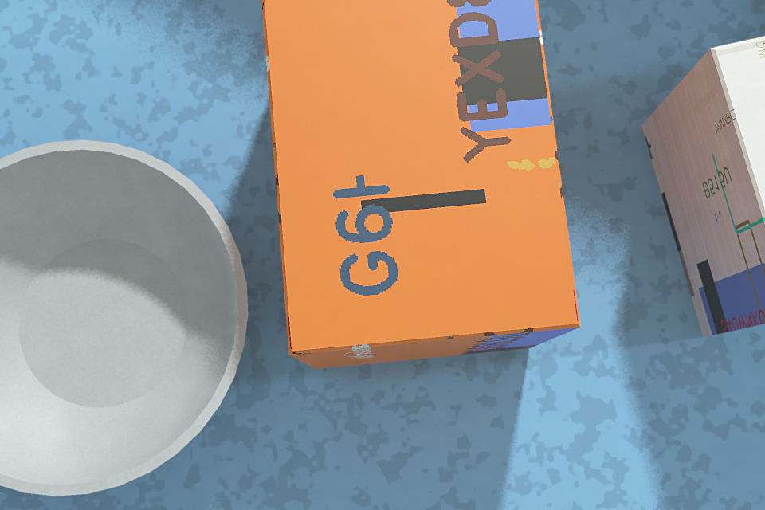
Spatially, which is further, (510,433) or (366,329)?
(510,433)

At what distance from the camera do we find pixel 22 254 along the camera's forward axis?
29.1 cm

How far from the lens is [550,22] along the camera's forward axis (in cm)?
31.2

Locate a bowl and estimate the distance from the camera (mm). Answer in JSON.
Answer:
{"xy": [109, 315], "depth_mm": 292}

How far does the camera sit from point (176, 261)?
0.29 metres

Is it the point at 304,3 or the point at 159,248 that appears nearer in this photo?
the point at 304,3

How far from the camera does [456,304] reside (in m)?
0.21

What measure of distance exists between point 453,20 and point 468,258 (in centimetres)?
6.2

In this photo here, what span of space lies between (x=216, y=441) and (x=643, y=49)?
19.6 centimetres

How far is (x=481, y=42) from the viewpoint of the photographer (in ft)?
0.74

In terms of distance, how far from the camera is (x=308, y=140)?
8.76 inches

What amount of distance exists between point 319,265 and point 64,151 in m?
0.10

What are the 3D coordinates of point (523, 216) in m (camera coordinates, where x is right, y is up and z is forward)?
(0.034, 0.009, 0.219)

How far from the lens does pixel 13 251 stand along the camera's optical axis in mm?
289

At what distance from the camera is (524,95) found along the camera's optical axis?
22.4 centimetres

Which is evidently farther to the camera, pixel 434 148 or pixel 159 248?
pixel 159 248

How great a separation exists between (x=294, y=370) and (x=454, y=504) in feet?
0.22

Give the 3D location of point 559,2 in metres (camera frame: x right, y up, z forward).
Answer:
(0.062, 0.088, 0.313)
